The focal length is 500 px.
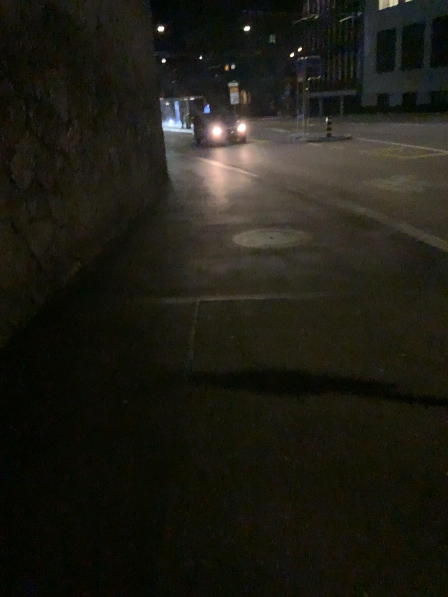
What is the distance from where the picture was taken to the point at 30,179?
4102 millimetres

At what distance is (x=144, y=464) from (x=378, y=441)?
1091 mm

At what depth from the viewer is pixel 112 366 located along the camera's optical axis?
3.15 m

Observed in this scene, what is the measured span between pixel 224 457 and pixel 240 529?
433mm

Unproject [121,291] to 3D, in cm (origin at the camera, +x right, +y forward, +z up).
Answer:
(-91, 449, 0)

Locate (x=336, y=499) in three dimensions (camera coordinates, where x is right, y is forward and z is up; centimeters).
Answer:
(45, 201, -83)

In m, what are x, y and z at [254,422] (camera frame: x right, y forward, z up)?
(0.16, 2.54, -0.66)

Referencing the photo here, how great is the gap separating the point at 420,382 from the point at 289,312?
1257 mm

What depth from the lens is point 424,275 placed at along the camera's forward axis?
4.59 metres

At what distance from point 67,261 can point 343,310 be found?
8.53ft

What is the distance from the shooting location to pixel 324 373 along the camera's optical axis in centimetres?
298

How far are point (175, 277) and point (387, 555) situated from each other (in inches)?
134

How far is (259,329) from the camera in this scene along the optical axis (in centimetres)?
362

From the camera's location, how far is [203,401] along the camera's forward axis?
274cm

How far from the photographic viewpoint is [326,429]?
2.46 metres

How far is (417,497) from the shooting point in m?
2.01

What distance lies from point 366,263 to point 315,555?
11.9 ft

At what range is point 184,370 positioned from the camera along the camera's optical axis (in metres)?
3.08
